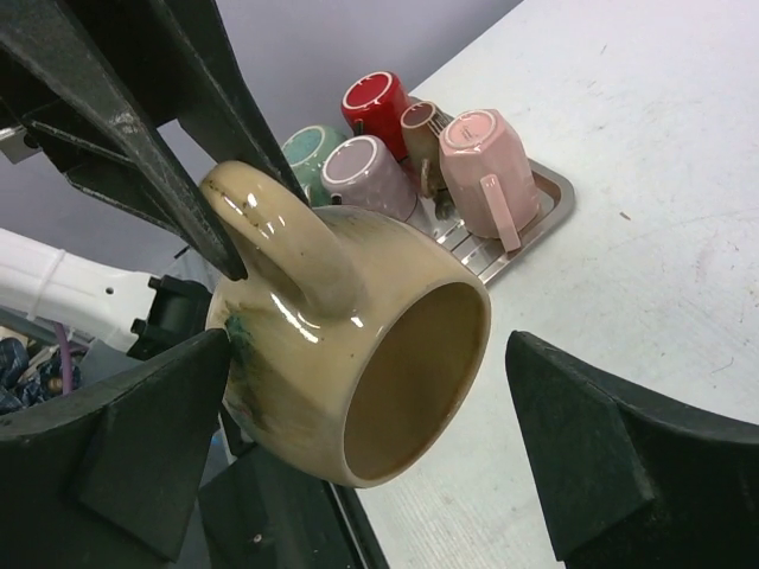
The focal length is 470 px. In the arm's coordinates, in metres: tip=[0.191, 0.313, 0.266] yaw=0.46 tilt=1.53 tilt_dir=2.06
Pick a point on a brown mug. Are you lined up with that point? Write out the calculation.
Brown mug: at (421, 132)
Going straight down, the gripper lands at: (367, 341)
Offset right in the image ≈ -0.032 m (measured parallel to the ground, though from here the point appears right of the landing spot)
Offset up in the image ≈ 0.355 m
Image right, in the arm's axes = (cos(yaw), sin(yaw)) = (cos(0.46), sin(0.46)) = (0.896, 0.444)
Image up, in the arm's axes = (-sin(yaw), cos(yaw)) = (-0.444, 0.896)
Move = offset right × image right + offset up × image up = -0.032 × (0.896, 0.444) + 0.355 × (-0.444, 0.896) = (-0.186, 0.304) m
New position = tip + move = (0.191, 0.313) + (-0.186, 0.304) = (0.005, 0.617) m
Length of the move = √((-0.186)² + 0.304²) = 0.356 m
Lined up (within 0.02 m)? 0.356 ≥ 0.02, so no
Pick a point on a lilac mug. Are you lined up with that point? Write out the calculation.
Lilac mug: at (369, 177)
Going straight down, the gripper lands at: (367, 341)
Offset right in the image ≈ -0.095 m
Offset up in the image ≈ 0.317 m
Image right, in the arm's axes = (cos(yaw), sin(yaw)) = (cos(0.46), sin(0.46)) = (0.896, 0.444)
Image up, in the arm's axes = (-sin(yaw), cos(yaw)) = (-0.444, 0.896)
Move = offset right × image right + offset up × image up = -0.095 × (0.896, 0.444) + 0.317 × (-0.444, 0.896) = (-0.226, 0.242) m
New position = tip + move = (0.191, 0.313) + (-0.226, 0.242) = (-0.035, 0.555) m
Length of the move = √((-0.226)² + 0.242²) = 0.331 m
Lined up (within 0.02 m)? 0.331 ≥ 0.02, so no
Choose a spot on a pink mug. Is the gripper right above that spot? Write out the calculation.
Pink mug: at (485, 166)
Going straight down, the gripper lands at: (367, 341)
Offset right in the image ≈ 0.027 m
Offset up in the image ≈ 0.255 m
Image right, in the arm's axes = (cos(yaw), sin(yaw)) = (cos(0.46), sin(0.46)) = (0.896, 0.444)
Image up, in the arm's axes = (-sin(yaw), cos(yaw)) = (-0.444, 0.896)
Move = offset right × image right + offset up × image up = 0.027 × (0.896, 0.444) + 0.255 × (-0.444, 0.896) = (-0.089, 0.240) m
New position = tip + move = (0.191, 0.313) + (-0.089, 0.240) = (0.102, 0.553) m
Length of the move = √((-0.089)² + 0.240²) = 0.256 m
Lined up (within 0.02 m)? 0.256 ≥ 0.02, so no
